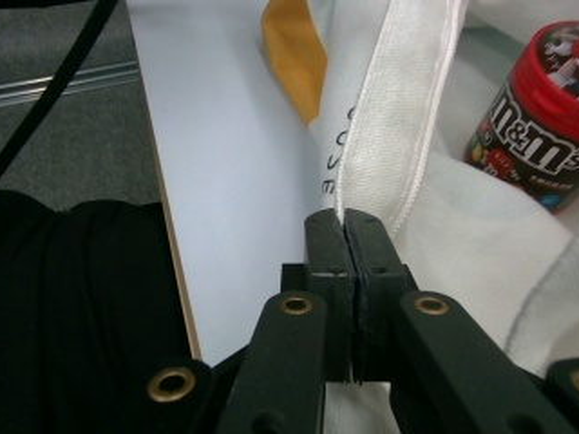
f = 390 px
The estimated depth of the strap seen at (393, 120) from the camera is 12.2 centimeters.
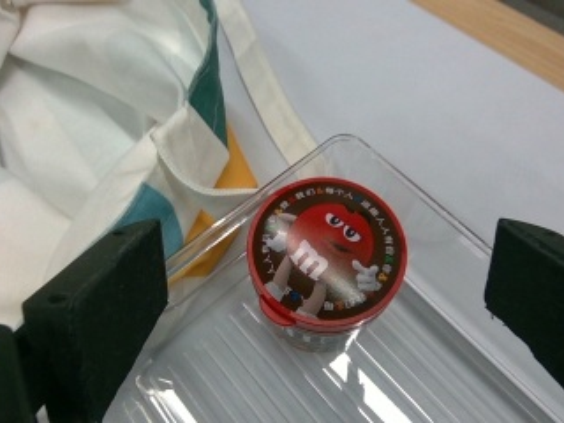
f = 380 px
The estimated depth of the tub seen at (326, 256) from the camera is 14.8 centimeters.
